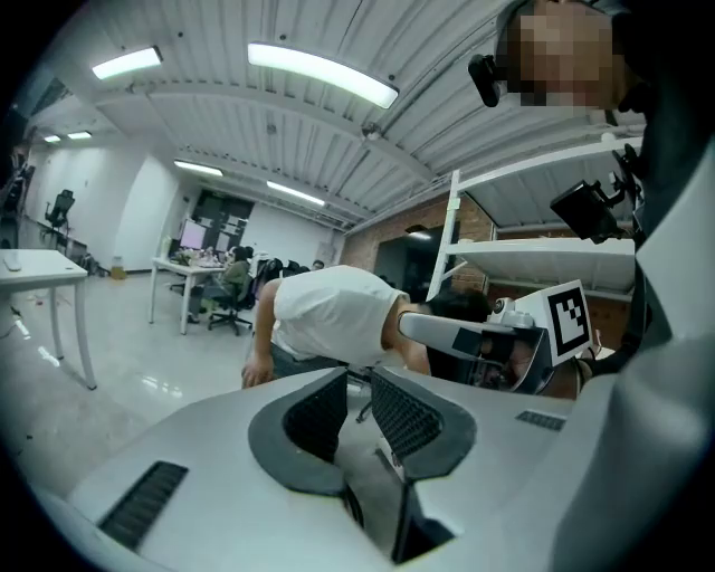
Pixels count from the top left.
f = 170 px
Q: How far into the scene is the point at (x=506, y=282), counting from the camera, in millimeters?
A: Around 1029 millimeters
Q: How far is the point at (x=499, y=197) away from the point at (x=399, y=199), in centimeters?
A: Around 245.0 centimeters
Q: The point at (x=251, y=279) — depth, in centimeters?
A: Around 206.1 centimeters
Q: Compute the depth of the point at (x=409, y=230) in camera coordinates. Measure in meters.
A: Around 1.672 meters
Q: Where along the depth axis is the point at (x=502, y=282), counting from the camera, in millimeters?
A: Around 1064 millimeters
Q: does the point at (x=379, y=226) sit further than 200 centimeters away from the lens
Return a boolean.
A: True
